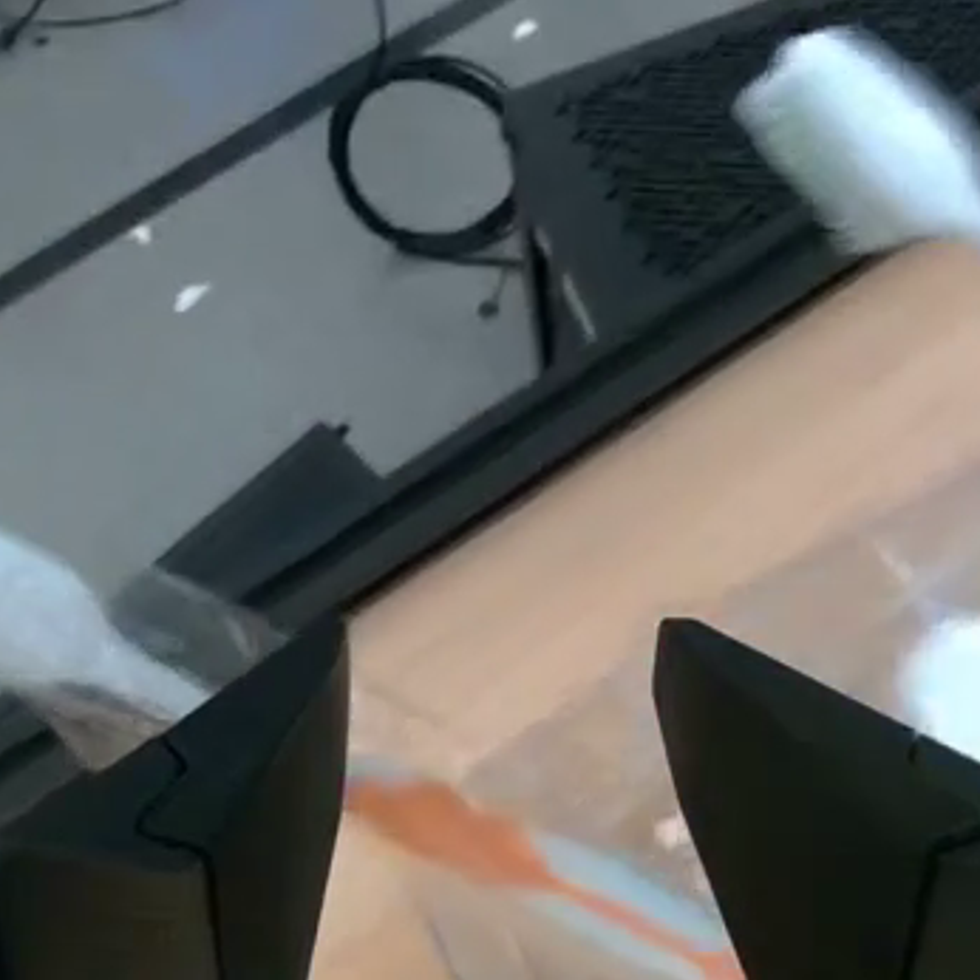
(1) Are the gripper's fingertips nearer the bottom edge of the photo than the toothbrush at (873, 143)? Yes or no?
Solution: yes
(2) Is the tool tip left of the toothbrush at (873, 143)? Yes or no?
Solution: yes
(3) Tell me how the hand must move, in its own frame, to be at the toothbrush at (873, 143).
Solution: 4.2 cm to the right, then 5.7 cm up, then 1.5 cm forward
